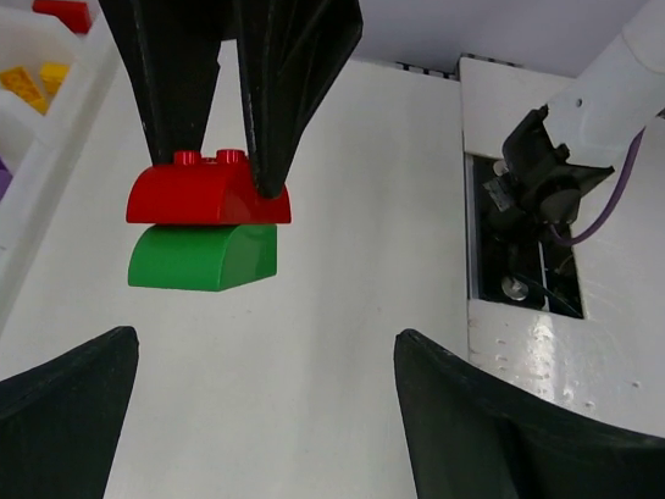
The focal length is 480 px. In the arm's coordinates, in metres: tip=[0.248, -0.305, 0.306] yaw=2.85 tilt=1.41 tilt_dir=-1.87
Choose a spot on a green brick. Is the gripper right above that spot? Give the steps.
Green brick: pixel (204, 256)
Where the gripper would land: (238, 475)
Offset right in the image ≈ -0.018 m
Offset up in the image ≈ 0.014 m
Image right, in the arm's axes = (cos(yaw), sin(yaw)) = (cos(2.85), sin(2.85)) = (-0.958, 0.287)
Image up, in the arm's axes = (-sin(yaw), cos(yaw)) = (-0.287, -0.958)
Move = offset right × image right + offset up × image up = -0.018 × (-0.958, 0.287) + 0.014 × (-0.287, -0.958) = (0.013, -0.019) m
Goal = tip + move = (0.248, -0.305) + (0.013, -0.019) = (0.261, -0.324) m
Distance to move = √(0.013² + (-0.019)²) = 0.023 m
Lined up (within 0.02 m)? 0.023 ≥ 0.02, so no
